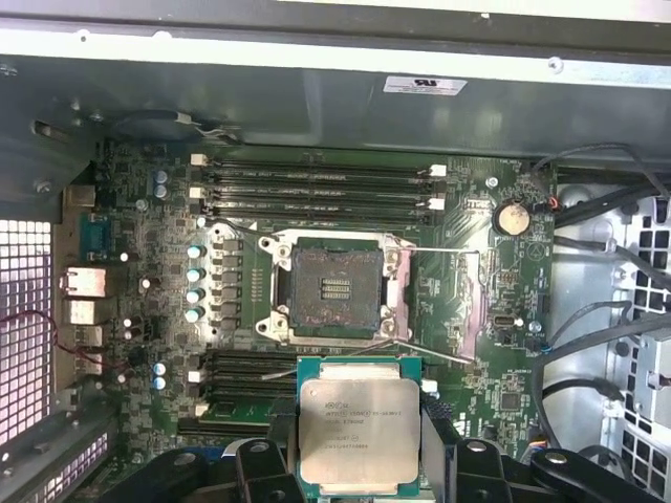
**Question:** Is the small silvery square cpu at pixel x=359, y=428 nearer than 6 cm to the camera or not?
**Answer:** nope

**Question:** Estimate the camera's range to the surface at x=207, y=246. (Unit: cm)
**Answer:** about 27 cm

**Question:** Could you work out the distance between the small silvery square cpu at pixel x=359, y=428 and the green motherboard at pixel x=137, y=220 (cm)?
**Answer:** about 21 cm

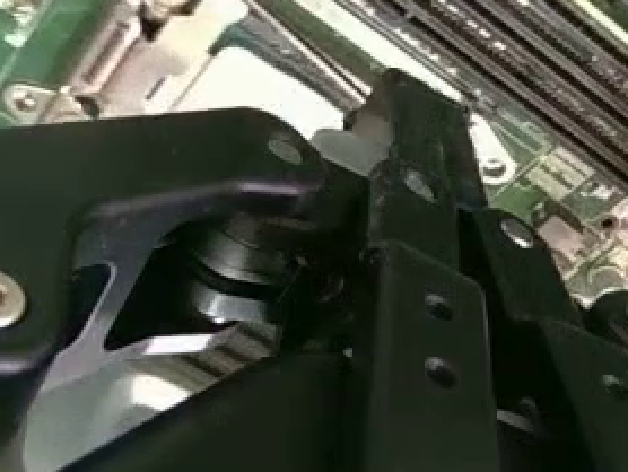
**Question:** Is the surface at x=308, y=208 nearer than 6 cm to the camera or not?
**Answer:** nope

**Question:** Estimate the camera's range to the surface at x=457, y=403. (Unit: cm)
**Answer:** about 8 cm

**Question:** Could you work out the distance between the surface at x=98, y=57 and the black linkage at pixel x=310, y=382 (cm)?
**Answer:** about 13 cm

